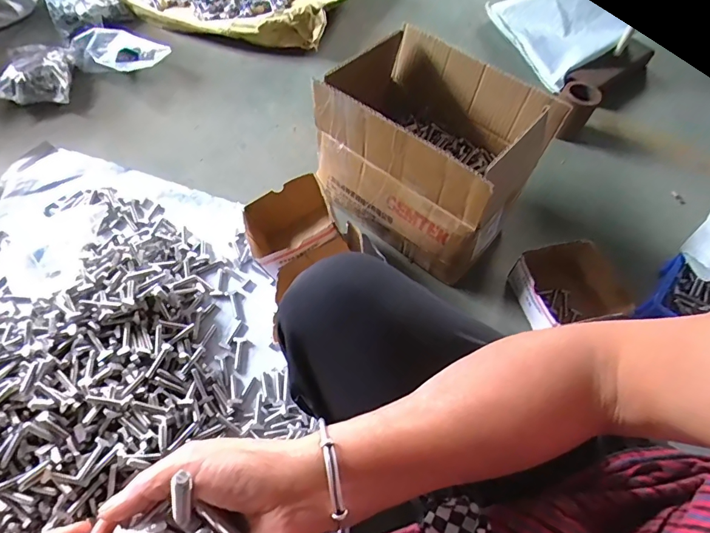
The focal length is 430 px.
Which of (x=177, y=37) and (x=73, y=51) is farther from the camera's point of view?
(x=177, y=37)

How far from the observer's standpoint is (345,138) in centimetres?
70.6

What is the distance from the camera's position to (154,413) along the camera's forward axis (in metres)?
0.606

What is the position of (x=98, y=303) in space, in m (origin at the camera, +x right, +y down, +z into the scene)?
(-0.398, 0.057, 0.665)

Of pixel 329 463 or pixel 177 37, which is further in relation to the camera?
pixel 177 37

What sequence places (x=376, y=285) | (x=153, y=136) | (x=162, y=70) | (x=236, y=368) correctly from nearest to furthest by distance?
(x=376, y=285) → (x=236, y=368) → (x=153, y=136) → (x=162, y=70)

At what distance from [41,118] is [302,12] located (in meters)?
0.649

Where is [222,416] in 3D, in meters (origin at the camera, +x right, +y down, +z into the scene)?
(-0.195, 0.221, 0.631)

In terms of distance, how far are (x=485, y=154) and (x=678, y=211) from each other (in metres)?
0.486

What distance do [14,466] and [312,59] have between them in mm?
993

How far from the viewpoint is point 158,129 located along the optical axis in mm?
958

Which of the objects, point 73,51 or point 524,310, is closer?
point 524,310

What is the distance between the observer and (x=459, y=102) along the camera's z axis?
2.444 feet

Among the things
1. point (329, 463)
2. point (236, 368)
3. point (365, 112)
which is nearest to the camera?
point (329, 463)

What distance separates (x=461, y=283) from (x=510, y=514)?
0.524 meters

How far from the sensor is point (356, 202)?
796 millimetres

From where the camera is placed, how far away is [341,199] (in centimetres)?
82.1

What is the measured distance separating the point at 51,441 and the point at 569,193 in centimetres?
104.2

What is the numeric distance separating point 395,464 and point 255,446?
0.268ft

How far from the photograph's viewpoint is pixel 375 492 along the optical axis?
0.245 m

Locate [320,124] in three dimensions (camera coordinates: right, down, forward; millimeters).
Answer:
(-59, -243, 731)

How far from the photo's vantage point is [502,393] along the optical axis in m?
0.266

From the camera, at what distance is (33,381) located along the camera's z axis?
588 mm
